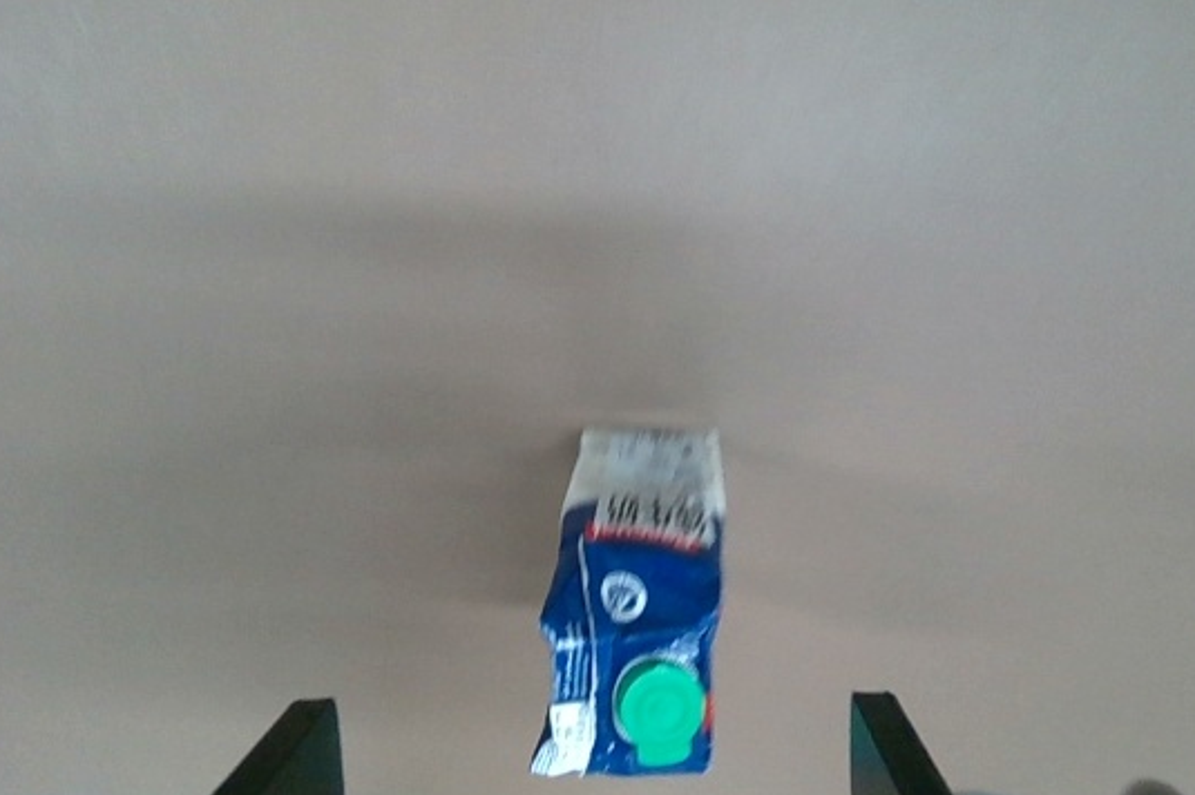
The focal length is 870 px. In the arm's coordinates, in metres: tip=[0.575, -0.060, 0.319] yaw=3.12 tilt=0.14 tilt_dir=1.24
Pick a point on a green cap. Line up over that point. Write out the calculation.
Green cap: at (660, 702)
Going straight down, the gripper lands at: (652, 358)
Gap right in the image ≈ 0.008 m
Gap up in the image ≈ -0.081 m
Image right, in the arm's axes = (cos(yaw), sin(yaw)) = (cos(3.12), sin(3.12)) = (-1.000, 0.022)
Image up, in the arm's axes = (-sin(yaw), cos(yaw)) = (-0.022, -1.000)
Move = gap right * image right + gap up * image up = 0.008 * (-1.000, 0.022) + (-0.081) * (-0.022, -1.000) = (-0.006, 0.081) m
Goal = tip + move = (0.575, -0.060) + (-0.006, 0.081) = (0.569, 0.021) m
Distance to move = sqrt((-0.006)^2 + 0.081^2) = 0.081 m
Lined up before moving (within 0.02 m)? 0.081 >= 0.02, so no
